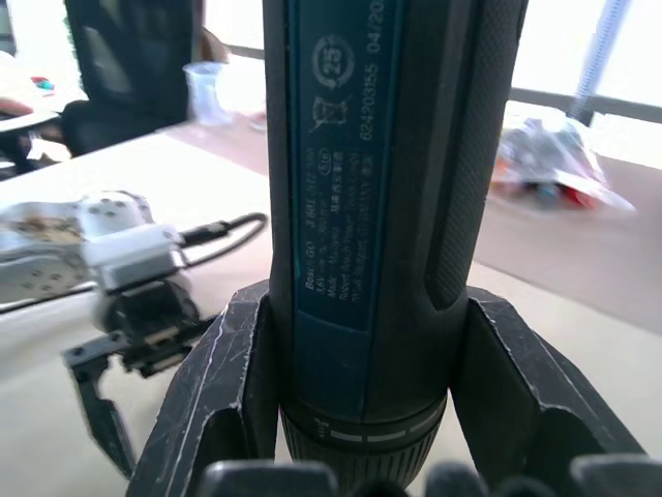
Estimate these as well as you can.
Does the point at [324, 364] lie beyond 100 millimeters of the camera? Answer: no
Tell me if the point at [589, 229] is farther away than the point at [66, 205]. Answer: yes
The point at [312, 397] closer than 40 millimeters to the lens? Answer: no
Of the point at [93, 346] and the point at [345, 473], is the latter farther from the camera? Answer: no
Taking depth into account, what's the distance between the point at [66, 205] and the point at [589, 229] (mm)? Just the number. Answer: 524
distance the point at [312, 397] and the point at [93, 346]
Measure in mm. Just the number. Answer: 194
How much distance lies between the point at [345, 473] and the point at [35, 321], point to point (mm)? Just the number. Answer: 354
